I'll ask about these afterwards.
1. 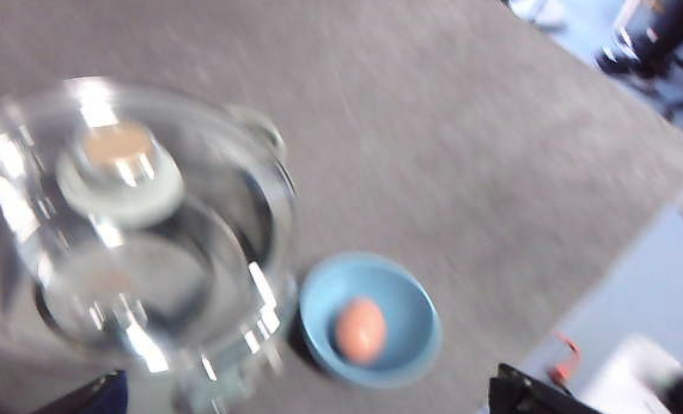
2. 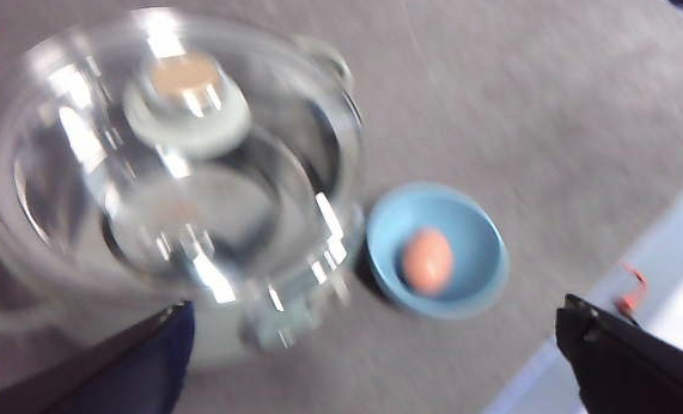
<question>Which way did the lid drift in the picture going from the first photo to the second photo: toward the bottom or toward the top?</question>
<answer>toward the top</answer>
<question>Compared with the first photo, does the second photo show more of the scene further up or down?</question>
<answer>down</answer>
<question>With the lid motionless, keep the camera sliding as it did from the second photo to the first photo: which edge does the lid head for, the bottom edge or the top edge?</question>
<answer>the bottom edge</answer>
